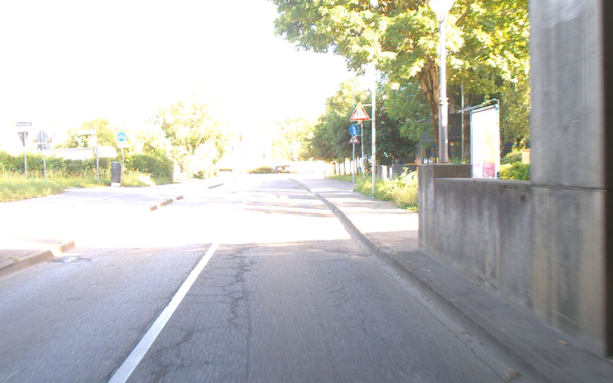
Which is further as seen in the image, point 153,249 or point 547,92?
point 153,249

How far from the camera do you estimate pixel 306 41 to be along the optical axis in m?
21.4

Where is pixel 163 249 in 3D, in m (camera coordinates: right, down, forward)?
(-2.72, 1.06, 13.59)

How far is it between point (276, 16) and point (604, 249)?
16.8 m

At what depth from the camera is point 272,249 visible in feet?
44.3

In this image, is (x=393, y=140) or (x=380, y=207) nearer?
(x=380, y=207)

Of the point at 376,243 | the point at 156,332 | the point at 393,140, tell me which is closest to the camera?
the point at 156,332

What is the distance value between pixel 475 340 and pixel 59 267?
8.02m

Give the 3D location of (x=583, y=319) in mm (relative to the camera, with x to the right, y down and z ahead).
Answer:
(2238, 979, 5866)

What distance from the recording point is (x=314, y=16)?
20421 mm

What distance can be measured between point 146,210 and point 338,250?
472 inches

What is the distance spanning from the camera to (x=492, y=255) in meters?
8.25

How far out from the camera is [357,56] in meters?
19.0

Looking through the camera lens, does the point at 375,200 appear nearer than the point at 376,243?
No

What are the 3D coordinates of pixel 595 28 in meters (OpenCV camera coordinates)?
(2.21, -1.19, 5.47)

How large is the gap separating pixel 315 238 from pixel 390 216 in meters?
4.93

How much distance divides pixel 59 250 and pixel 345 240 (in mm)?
5796

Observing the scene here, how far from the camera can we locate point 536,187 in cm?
679

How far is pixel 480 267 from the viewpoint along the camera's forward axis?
872 centimetres

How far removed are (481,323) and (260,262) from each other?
17.9 feet

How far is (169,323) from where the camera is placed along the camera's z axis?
7.05m

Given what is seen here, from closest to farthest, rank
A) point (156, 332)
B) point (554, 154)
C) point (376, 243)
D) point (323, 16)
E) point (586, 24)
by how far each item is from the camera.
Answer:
point (586, 24) → point (554, 154) → point (156, 332) → point (376, 243) → point (323, 16)

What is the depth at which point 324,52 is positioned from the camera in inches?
943
